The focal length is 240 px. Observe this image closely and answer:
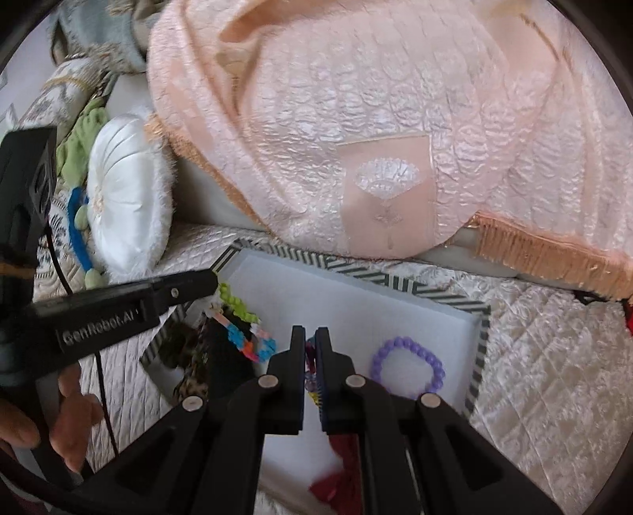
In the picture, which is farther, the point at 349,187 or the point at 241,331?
the point at 349,187

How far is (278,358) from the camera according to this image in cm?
9.6

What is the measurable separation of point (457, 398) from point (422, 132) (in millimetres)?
230

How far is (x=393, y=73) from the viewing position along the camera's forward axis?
15.7 cm

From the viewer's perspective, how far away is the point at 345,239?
269mm

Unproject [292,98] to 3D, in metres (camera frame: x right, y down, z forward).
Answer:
(-0.015, -0.196, 0.226)

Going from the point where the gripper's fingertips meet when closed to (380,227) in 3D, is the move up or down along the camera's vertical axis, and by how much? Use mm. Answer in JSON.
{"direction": "up", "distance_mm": 80}

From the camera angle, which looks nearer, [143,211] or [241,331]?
[241,331]

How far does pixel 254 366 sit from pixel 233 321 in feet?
0.23

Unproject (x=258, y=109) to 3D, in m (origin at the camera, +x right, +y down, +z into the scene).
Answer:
(-0.061, -0.206, 0.255)

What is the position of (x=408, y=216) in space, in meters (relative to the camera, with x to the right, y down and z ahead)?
(0.097, -0.051, 0.210)

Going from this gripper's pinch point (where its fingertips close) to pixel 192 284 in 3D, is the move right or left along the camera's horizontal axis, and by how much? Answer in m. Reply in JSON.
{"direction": "left", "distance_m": 0.070}

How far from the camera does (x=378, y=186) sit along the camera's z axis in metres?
0.21

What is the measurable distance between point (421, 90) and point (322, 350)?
21.7 cm

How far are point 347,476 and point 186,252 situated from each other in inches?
17.89

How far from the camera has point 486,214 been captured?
17.3 cm

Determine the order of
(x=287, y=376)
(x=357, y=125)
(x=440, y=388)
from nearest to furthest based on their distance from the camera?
1. (x=287, y=376)
2. (x=440, y=388)
3. (x=357, y=125)

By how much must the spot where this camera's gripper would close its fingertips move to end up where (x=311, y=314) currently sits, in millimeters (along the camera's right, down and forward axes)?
(5, 11, 134)

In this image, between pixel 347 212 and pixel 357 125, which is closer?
pixel 357 125

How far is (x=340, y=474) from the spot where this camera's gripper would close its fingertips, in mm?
124

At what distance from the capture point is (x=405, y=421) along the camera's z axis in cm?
6.3

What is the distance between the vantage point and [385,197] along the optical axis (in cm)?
21.2

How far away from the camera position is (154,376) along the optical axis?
23.1 cm

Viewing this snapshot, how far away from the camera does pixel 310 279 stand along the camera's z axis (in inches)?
11.64

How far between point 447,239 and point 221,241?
38.9 cm

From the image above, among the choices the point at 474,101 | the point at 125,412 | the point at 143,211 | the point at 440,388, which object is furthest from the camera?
the point at 143,211

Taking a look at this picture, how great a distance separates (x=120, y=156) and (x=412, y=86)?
0.46 metres
